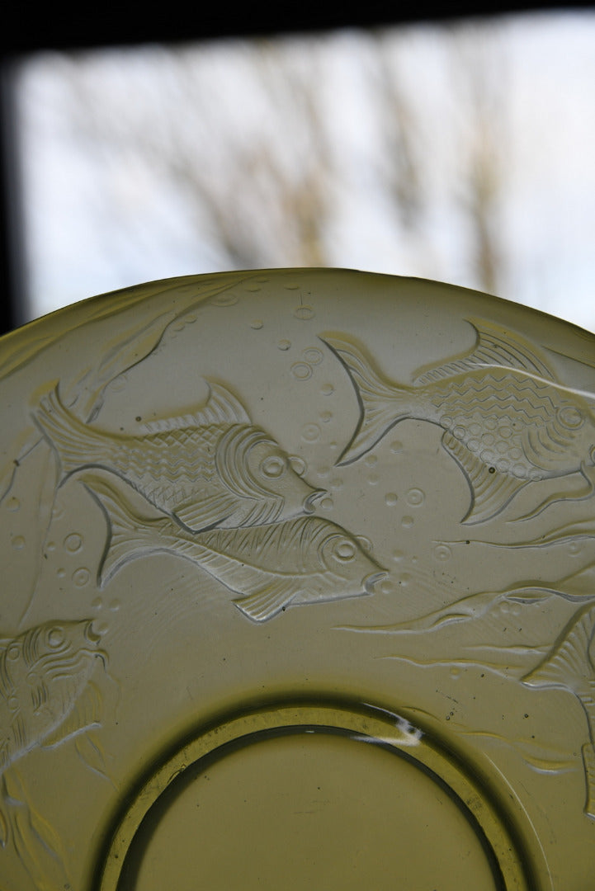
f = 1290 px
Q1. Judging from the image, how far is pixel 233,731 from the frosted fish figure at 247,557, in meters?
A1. Around 0.038 m

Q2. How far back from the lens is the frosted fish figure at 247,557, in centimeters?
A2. Around 28.4 cm

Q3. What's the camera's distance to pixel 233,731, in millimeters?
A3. Around 284 mm

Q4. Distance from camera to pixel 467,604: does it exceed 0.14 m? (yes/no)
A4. Yes

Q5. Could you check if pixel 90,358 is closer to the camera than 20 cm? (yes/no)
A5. No

